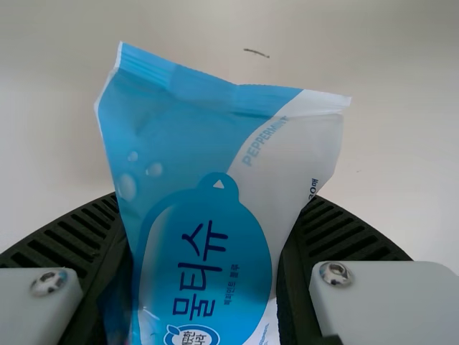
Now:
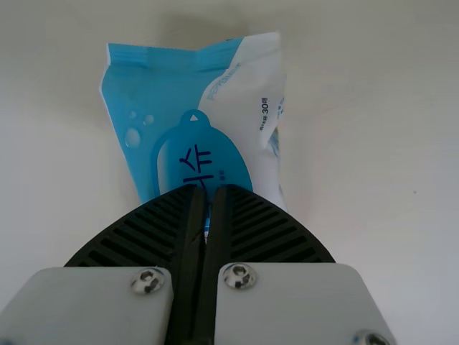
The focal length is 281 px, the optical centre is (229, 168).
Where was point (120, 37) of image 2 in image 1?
[171, 37]
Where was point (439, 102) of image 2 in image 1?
[375, 109]
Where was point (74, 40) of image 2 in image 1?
[136, 34]
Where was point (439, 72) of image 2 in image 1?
[375, 90]
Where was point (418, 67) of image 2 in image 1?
[363, 85]
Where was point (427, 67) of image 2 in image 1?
[368, 85]
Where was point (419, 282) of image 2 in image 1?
hidden
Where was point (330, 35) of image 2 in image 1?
[311, 57]
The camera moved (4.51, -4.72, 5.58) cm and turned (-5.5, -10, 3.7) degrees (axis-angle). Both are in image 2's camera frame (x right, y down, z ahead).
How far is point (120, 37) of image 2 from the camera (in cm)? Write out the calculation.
Match in image 1: (171, 37)
Lens distortion: small
With the camera's turn undone = (171, 37) rotated by (5.5, 10, -3.7) degrees = (210, 9)
Shift in x = 210 - 120 = 90 px
Pixels from centre = 210 - 229 = -19 px
Depth = (focal length * move right - pixels from centre * move ahead) / shift = (281 * 4.51 - (-19) * 5.58) / 90 = (1267.31 - (-106.02)) / 90 = 1373.33 / 90 = 15.3 cm
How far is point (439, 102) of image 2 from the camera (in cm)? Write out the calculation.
Match in image 1: (375, 109)
Lens distortion: small
With the camera's turn undone = (375, 109) rotated by (5.5, 10, -3.7) degrees = (444, 59)
Shift in y = 59 - 102 = -43 px
Pixels from centre = 59 - 168 = -109 px
Depth = (focal length * move down - pixels from centre * move ahead) / shift = (281 * (-4.72) - (-109) * 5.58) / (-43) = (-1326.32 - (-608.22)) / (-43) = -718.1 / (-43) = 16.7 cm
